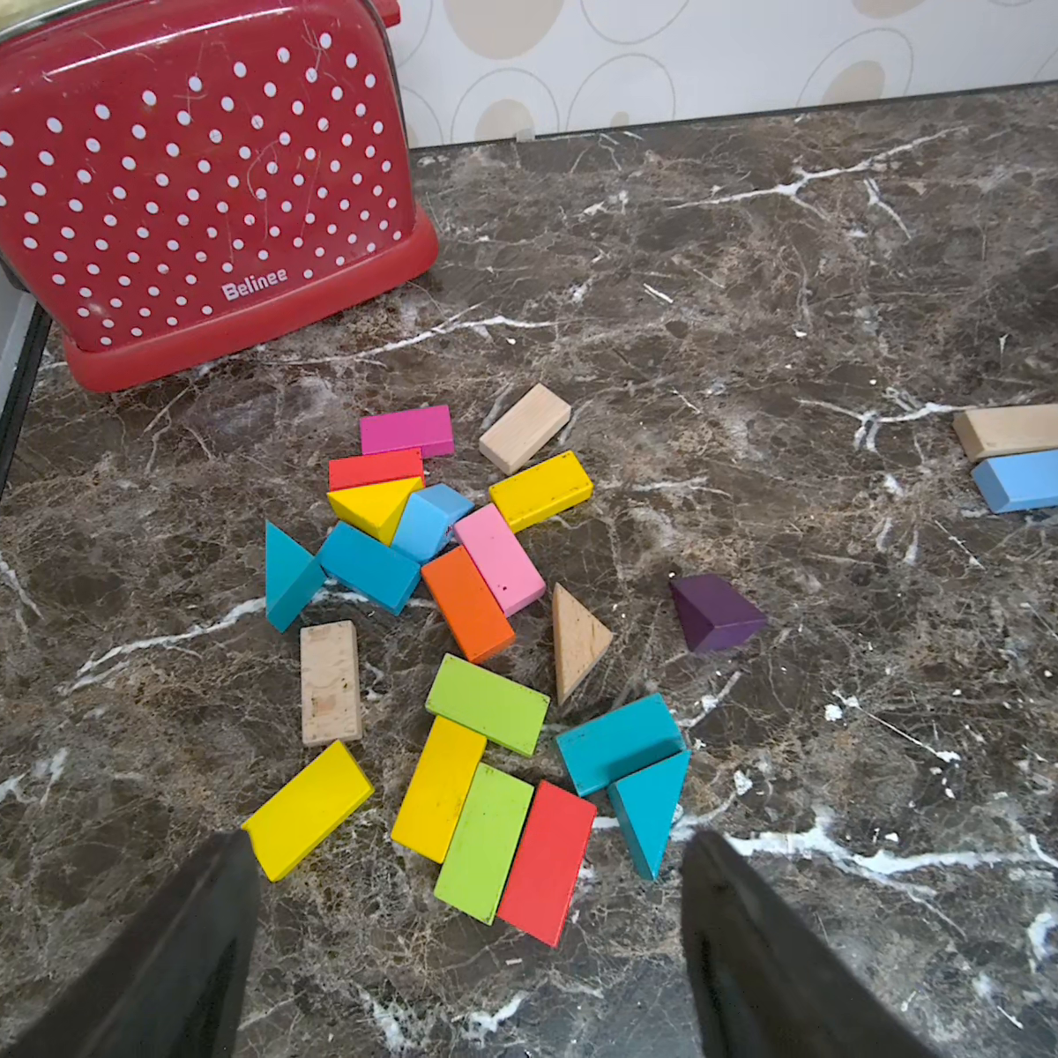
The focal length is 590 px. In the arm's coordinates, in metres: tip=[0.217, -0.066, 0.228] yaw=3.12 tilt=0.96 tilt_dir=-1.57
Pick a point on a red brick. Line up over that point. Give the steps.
Red brick: pixel (545, 861)
Spot straight below the gripper: (478, 863)
Offset right in the image ≈ 0.032 m
Offset up in the image ≈ 0.001 m
Image right, in the arm's axes = (cos(yaw), sin(yaw)) = (cos(3.12), sin(3.12)) = (-1.000, 0.022)
Image up, in the arm's axes = (-sin(yaw), cos(yaw)) = (-0.022, -1.000)
Move = offset right · image right + offset up · image up = 0.032 · (-1.000, 0.022) + 0.001 · (-0.022, -1.000) = (-0.032, 0.000) m
Target = tip + move = (0.217, -0.066) + (-0.032, 0.000) = (0.185, -0.066) m
Distance to move = √((-0.032)² + 0.000²) = 0.032 m
Lined up already (within 0.02 m)? 0.032 ≥ 0.02, so no
